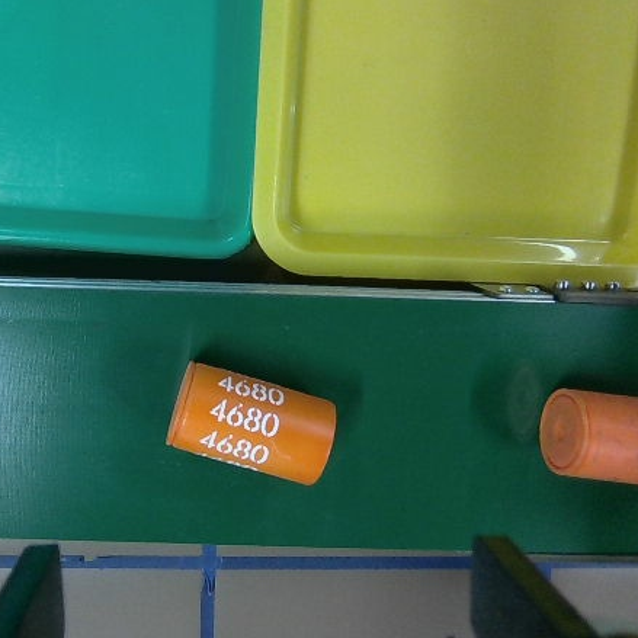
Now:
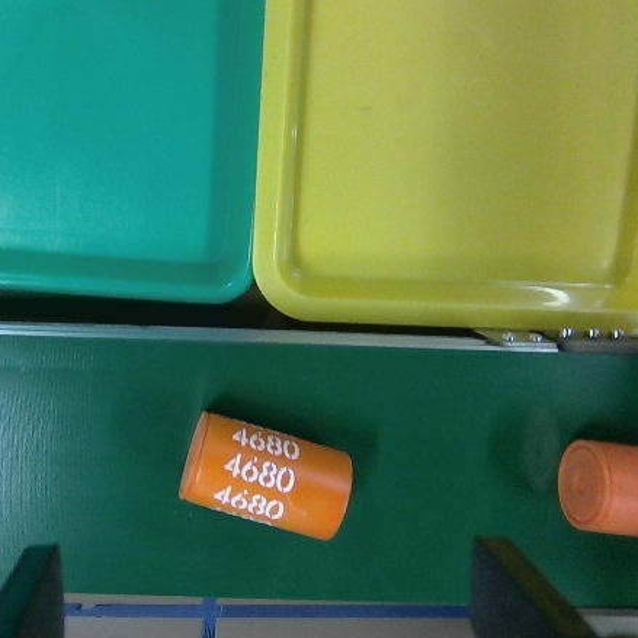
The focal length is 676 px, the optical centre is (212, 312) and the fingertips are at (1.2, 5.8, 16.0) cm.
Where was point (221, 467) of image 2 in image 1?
[207, 412]
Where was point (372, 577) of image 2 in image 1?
[358, 522]
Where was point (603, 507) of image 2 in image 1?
[582, 453]
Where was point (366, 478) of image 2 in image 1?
[350, 425]
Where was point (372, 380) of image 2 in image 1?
[361, 330]
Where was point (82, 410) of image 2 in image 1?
[70, 360]
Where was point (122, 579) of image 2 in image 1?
[116, 526]
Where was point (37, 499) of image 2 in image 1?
[27, 448]
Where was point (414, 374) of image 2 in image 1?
[404, 324]
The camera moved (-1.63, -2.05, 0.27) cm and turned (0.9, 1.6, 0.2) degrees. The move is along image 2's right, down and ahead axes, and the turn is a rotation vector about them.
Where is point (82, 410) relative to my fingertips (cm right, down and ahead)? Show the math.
Same point in image 1: (70, 360)
Lens distortion: small
Without the rotation = (70, 360) rotated by (-0.9, -1.6, -0.2) degrees = (50, 372)
Parallax in y = 372 − 410 = -38 px
Pixels from centre = 372 − 312 = 60 px
Depth = (focal length × move down − pixels from centre × move ahead) / parallax = (676 × (-2.05) − 60 × 0.27) / (-38) = (-1385.8 − 16.2) / (-38) = -1402 / (-38) = 36.9 cm
Right of the camera = (x − centre x) × depth / focal length = (82 − 212) × 36.9 / 676 = -7.1 cm
Down from the camera = (y − centre y) × depth / focal length = (410 − 312) × 36.9 / 676 = 5.3 cm
From the fingertips = (right, down, depth) − fingertips = (-7.1, 5.3, 36.9) − (1.2, 5.8, 16.0) = (-8.3, -0.5, 20.9) cm
Between the fingers? no
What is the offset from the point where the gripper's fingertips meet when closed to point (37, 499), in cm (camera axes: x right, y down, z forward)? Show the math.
Same point in image 1: (27, 448)
Lens distortion: small
Without the rotation = (27, 448) rotated by (-0.9, -1.6, -0.2) degrees = (6, 461)
Parallax in y = 461 − 499 = -38 px
Pixels from centre = 461 − 312 = 149 px
Depth = (focal length × move down − pixels from centre × move ahead) / parallax = (676 × (-2.05) − 149 × 0.27) / (-38) = (-1385.8 − 40.23) / (-38) = -1426.03 / (-38) = 37.5 cm
Right of the camera = (x − centre x) × depth / focal length = (37 − 212) × 37.5 / 676 = -9.7 cm
Down from the camera = (y − centre y) × depth / focal length = (499 − 312) × 37.5 / 676 = 10.4 cm
From the fingertips = (right, down, depth) − fingertips = (-9.7, 10.4, 37.5) − (1.2, 5.8, 16.0) = (-10.9, 4.6, 21.5) cm
Between the fingers? no
